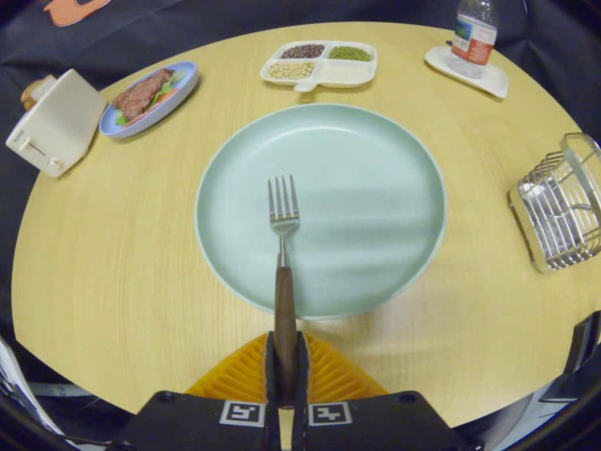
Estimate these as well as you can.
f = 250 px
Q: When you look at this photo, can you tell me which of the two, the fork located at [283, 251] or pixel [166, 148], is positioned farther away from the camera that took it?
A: Pixel [166, 148], by depth.
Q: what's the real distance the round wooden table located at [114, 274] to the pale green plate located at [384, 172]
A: Estimated: 296 millimeters.
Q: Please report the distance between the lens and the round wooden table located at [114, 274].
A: Close to 216 millimeters.
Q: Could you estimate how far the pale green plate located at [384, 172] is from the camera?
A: Somewhere near 209 millimeters.
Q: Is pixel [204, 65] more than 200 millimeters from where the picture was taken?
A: Yes
